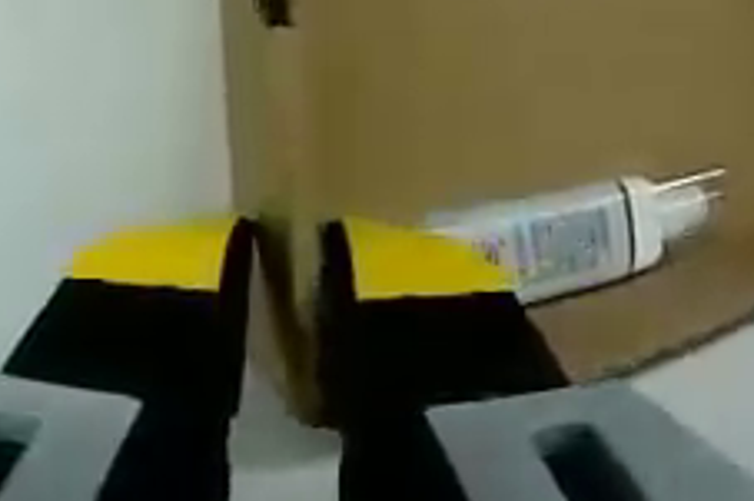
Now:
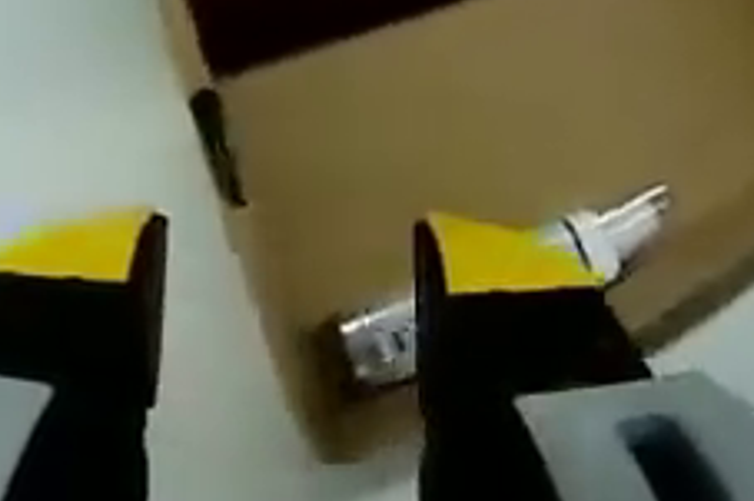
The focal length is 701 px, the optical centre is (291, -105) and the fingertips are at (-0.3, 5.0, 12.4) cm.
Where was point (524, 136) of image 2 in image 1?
[589, 71]
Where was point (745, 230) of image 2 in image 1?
out of view
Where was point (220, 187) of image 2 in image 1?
out of view
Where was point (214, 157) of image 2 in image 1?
out of view
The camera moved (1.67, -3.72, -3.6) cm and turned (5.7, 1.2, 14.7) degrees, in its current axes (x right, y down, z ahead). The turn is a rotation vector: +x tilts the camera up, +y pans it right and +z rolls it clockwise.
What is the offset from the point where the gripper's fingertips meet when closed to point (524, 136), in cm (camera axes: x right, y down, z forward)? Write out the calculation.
Match in image 1: (589, 71)
Lens distortion: large, but it mostly cancels out here
With the camera's turn undone = (589, 71) rotated by (-5.7, -1.2, -14.7) degrees = (623, 62)
Shift in x = 623 - 524 = 99 px
Pixels from centre = 623 - 291 = 332 px
Depth = (focal length * move right - pixels from centre * move ahead) / shift = (701 * 1.67 - 332 * (-3.6)) / 99 = (1170.67 - (-1195.2)) / 99 = 2365.87 / 99 = 23.9 cm
Right of the camera ~ 8.6 cm
Down from the camera ~ 8.9 cm
Offset = (right, down, depth) - fingertips = (8.6, 8.9, 23.9) - (-0.3, 5.0, 12.4) = (8.9, 3.9, 11.5) cm
Between the fingers? no
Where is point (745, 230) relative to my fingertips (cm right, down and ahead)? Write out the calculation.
Match in image 1: out of view, so can't triangulate
Depth ~ 15.8 cm
Right of the camera ~ 13.4 cm
Down from the camera ~ 9.9 cm
Offset = (right, down, depth) - fingertips = (13.4, 9.9, 15.8) - (-0.3, 5.0, 12.4) = (13.7, 4.9, 3.4) cm
Between the fingers? no
